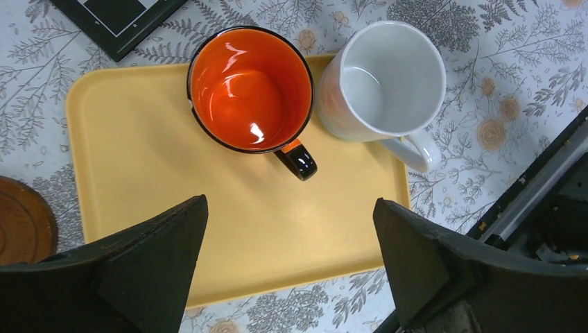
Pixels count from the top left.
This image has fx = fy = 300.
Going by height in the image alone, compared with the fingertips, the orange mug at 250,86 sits higher.
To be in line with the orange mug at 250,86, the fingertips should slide 0.04 m left.
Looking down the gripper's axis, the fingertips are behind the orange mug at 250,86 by 0.16 m.
